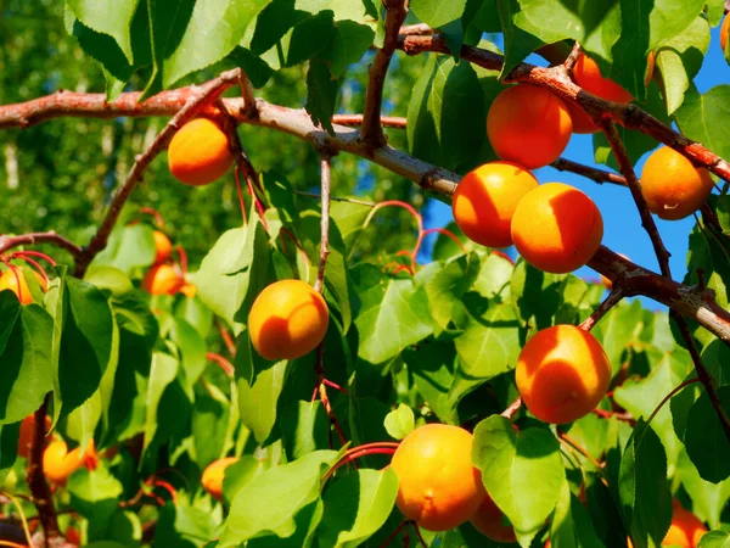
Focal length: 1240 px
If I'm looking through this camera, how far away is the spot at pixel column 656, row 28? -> around 0.455 m
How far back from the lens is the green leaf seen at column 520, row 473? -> around 0.518 m
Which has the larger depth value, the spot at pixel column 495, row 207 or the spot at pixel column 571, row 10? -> the spot at pixel column 495, row 207
